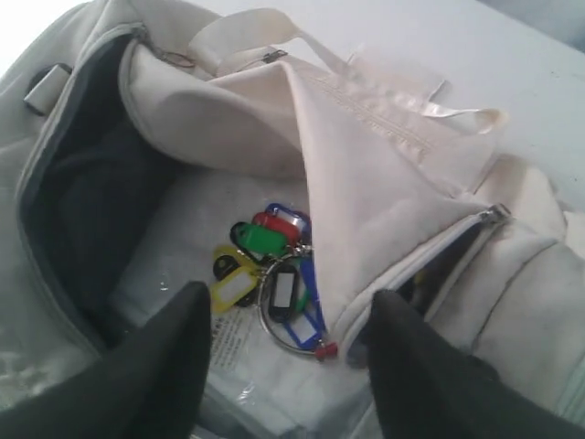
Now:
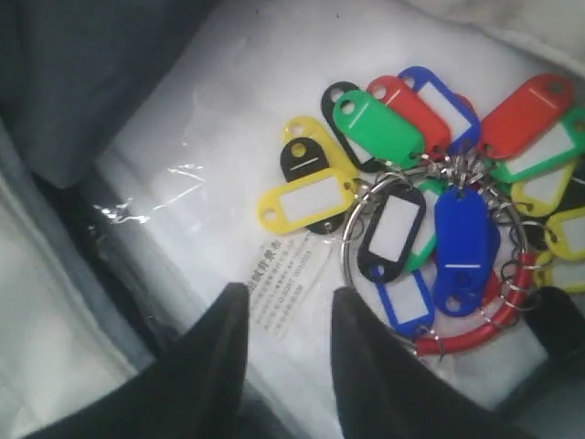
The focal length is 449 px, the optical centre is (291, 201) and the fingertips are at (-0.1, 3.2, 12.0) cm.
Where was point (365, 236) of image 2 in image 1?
[270, 298]
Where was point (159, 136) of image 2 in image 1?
[144, 278]
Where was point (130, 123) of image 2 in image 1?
[128, 276]
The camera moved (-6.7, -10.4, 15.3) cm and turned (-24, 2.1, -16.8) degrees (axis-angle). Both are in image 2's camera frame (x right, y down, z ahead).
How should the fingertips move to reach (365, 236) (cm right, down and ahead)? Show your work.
Match in image 1: (270, 298)
Lens distortion: small
With the camera's turn undone = (270, 298) rotated by (24, -2.1, 16.8) degrees = (254, 97)
Parallax in y = 97 - 236 = -139 px
Pixels from centre = 97 - 201 = -104 px
Depth = (focal length * move down - pixels from centre * move ahead) / parallax = (449 * (-10.4) - (-104) * 15.3) / (-139) = (-4669.6 - (-1591.2)) / (-139) = -3078.4 / (-139) = 22.1 cm
Right of the camera = (x - centre x) * depth / focal length = (365 - 291) * 22.1 / 449 = 3.6 cm
Down from the camera = (y - centre y) * depth / focal length = (236 - 201) * 22.1 / 449 = 1.7 cm
Offset = (right, down, depth) - fingertips = (3.6, 1.7, 22.1) - (-0.1, 3.2, 12.0) = (3.7, -1.5, 10.1) cm
Would the fingertips close on that exact spot? no
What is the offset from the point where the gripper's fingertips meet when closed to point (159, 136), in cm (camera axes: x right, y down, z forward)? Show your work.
Match in image 1: (144, 278)
Lens distortion: small
With the camera's turn undone = (144, 278) rotated by (24, -2.1, 16.8) degrees = (131, 38)
Parallax in y = 38 - 136 = -98 px
Pixels from centre = 38 - 201 = -163 px
Depth = (focal length * move down - pixels from centre * move ahead) / parallax = (449 * (-10.4) - (-163) * 15.3) / (-98) = (-4669.6 - (-2493.9)) / (-98) = -2175.7 / (-98) = 22.2 cm
Right of the camera = (x - centre x) * depth / focal length = (159 - 291) * 22.2 / 449 = -6.5 cm
Down from the camera = (y - centre y) * depth / focal length = (136 - 201) * 22.2 / 449 = -3.2 cm
Offset = (right, down, depth) - fingertips = (-6.5, -3.2, 22.2) - (-0.1, 3.2, 12.0) = (-6.4, -6.4, 10.2) cm
Would the fingertips close on that exact spot? no
